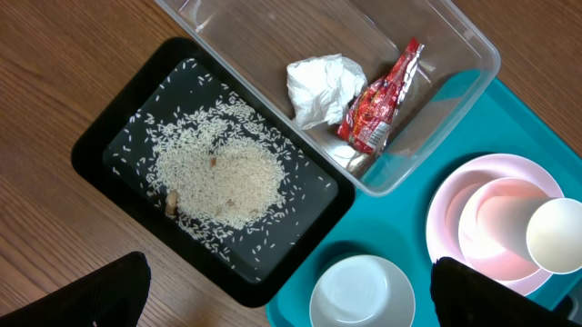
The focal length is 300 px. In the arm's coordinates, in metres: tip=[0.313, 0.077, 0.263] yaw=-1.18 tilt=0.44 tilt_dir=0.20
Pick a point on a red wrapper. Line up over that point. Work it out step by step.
Red wrapper: pixel (365, 127)
Going straight down, the gripper lands at: (272, 186)
Offset right in the image: about 0.102 m
Offset up in the image: about 0.069 m
Image right, in the arm's axes = (cos(yaw), sin(yaw)) = (cos(-1.18), sin(-1.18)) = (0.381, -0.925)
Image up, in the arm's axes = (-sin(yaw), cos(yaw)) = (0.925, 0.381)
Move = offset right * image right + offset up * image up = 0.102 * (0.381, -0.925) + 0.069 * (0.925, 0.381) = (0.103, -0.068) m
Goal = tip + move = (0.313, 0.077) + (0.103, -0.068) = (0.416, 0.009) m
Length of the move = sqrt(0.103^2 + (-0.068)^2) = 0.123 m
Already lined up (within 0.02 m)? 0.123 >= 0.02, so no
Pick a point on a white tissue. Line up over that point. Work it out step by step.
White tissue: pixel (326, 78)
Going straight down, the gripper lands at: (272, 186)
Offset right in the image: about 0.055 m
Offset up in the image: about 0.119 m
Image right, in the arm's axes = (cos(yaw), sin(yaw)) = (cos(-1.18), sin(-1.18)) = (0.381, -0.925)
Image up, in the arm's axes = (-sin(yaw), cos(yaw)) = (0.925, 0.381)
Move = offset right * image right + offset up * image up = 0.055 * (0.381, -0.925) + 0.119 * (0.925, 0.381) = (0.131, -0.006) m
Goal = tip + move = (0.313, 0.077) + (0.131, -0.006) = (0.444, 0.071) m
Length of the move = sqrt(0.131^2 + (-0.006)^2) = 0.131 m
Already lined up (within 0.02 m)? 0.131 >= 0.02, so no
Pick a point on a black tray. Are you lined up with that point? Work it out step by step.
Black tray: pixel (300, 231)
Going straight down, the gripper lands at: (272, 186)
Offset right in the image: about 0.035 m
Offset up in the image: about -0.056 m
Image right, in the arm's axes = (cos(yaw), sin(yaw)) = (cos(-1.18), sin(-1.18)) = (0.381, -0.925)
Image up, in the arm's axes = (-sin(yaw), cos(yaw)) = (0.925, 0.381)
Move = offset right * image right + offset up * image up = 0.035 * (0.381, -0.925) + (-0.056) * (0.925, 0.381) = (-0.038, -0.054) m
Goal = tip + move = (0.313, 0.077) + (-0.038, -0.054) = (0.275, 0.023) m
Length of the move = sqrt((-0.038)^2 + (-0.054)^2) = 0.066 m
Lined up (within 0.02 m)? 0.066 >= 0.02, so no
